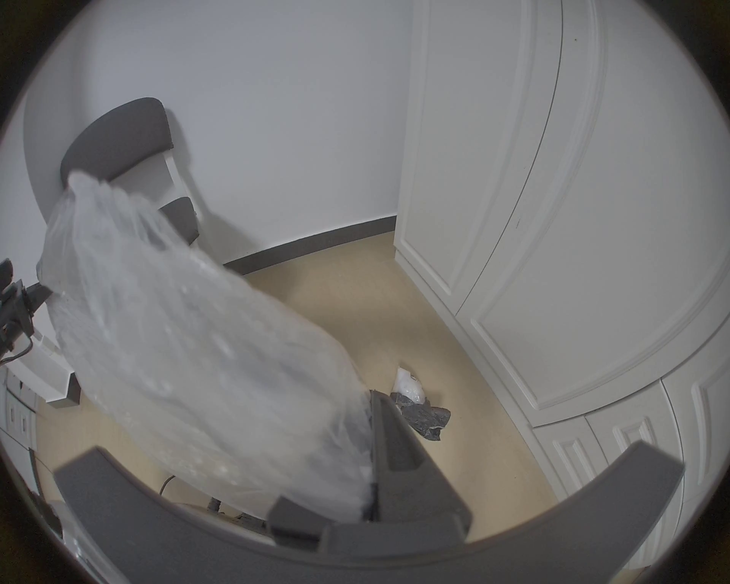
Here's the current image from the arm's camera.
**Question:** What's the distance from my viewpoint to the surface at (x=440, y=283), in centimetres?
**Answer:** 59.5

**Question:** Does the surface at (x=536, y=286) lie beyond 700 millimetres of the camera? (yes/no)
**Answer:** No.

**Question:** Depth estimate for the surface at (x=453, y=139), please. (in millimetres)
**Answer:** 347

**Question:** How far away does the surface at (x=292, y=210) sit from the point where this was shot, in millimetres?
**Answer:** 729

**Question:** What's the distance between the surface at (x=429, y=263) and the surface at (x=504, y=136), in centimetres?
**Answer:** 41.5

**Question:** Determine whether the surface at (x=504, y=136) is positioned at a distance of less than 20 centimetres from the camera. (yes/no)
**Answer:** No.

